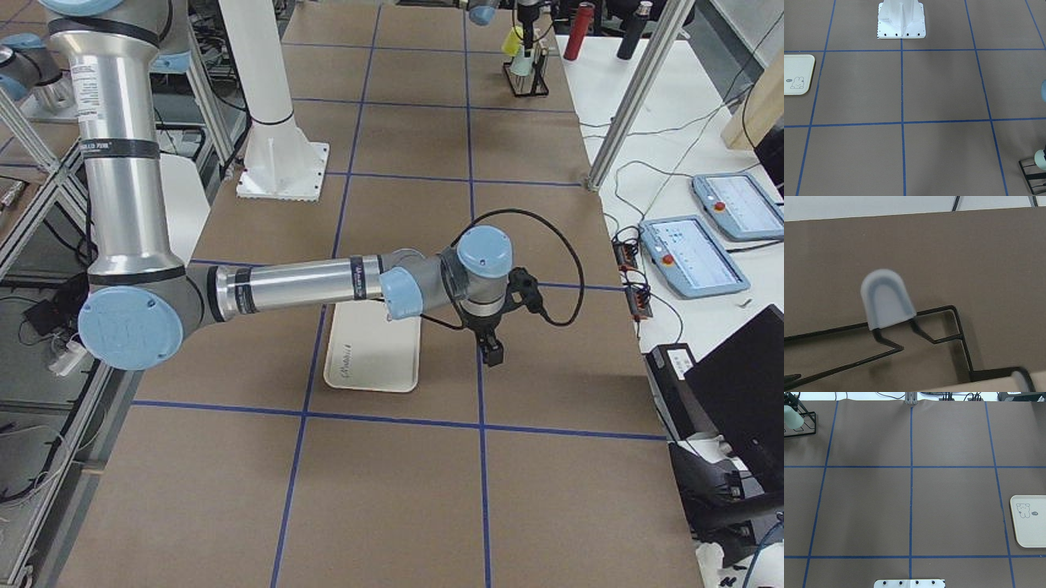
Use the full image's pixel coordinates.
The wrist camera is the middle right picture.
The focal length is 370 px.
From where the picture was taken, the spot at pixel <981, 334> is about 31.3 cm away.
Seen from the camera, of the spot at pixel <1031, 380> and the spot at pixel <897, 258> the further one is the spot at pixel <897, 258>.
From where the picture was taken, the spot at pixel <874, 312> is about 15.7 cm away.
